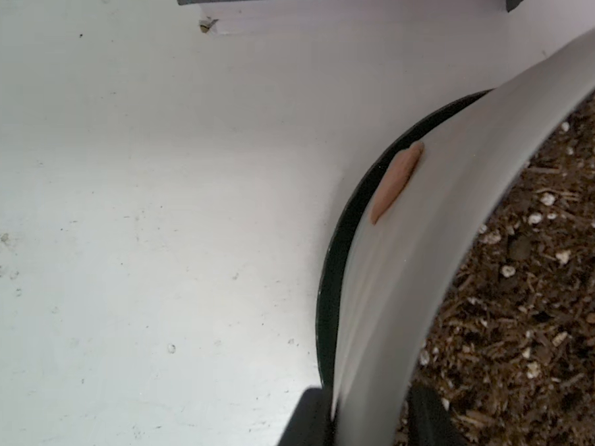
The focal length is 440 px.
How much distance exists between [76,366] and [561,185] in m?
0.242

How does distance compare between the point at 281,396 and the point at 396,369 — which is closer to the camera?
the point at 396,369

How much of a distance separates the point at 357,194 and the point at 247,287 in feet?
0.240

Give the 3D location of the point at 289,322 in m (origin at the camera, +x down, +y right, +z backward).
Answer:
(0.047, -0.002, -0.246)

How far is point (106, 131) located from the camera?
0.246 m

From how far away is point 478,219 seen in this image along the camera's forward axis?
2.26 inches

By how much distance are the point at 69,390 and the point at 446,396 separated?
0.200 m

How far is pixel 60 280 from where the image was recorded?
254 mm

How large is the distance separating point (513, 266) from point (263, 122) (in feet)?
0.495

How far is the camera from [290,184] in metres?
0.240

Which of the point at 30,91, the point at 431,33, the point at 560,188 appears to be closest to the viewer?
the point at 560,188

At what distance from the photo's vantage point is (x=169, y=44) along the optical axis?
0.240 meters

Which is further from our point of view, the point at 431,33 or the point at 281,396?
the point at 281,396

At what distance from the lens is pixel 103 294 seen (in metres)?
0.253

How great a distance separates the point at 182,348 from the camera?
251 millimetres

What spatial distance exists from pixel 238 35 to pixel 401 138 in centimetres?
10.2

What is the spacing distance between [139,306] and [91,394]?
0.151ft

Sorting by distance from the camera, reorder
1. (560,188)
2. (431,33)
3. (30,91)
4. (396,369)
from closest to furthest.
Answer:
(396,369) < (560,188) < (431,33) < (30,91)

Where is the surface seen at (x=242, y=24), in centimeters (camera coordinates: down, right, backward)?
(-10.1, -2.8, -23.5)

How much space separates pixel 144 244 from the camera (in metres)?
0.249

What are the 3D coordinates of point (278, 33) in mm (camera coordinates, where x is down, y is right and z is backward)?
(-96, -10, -234)

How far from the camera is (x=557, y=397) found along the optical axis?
132 mm

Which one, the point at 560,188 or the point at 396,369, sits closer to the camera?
the point at 396,369
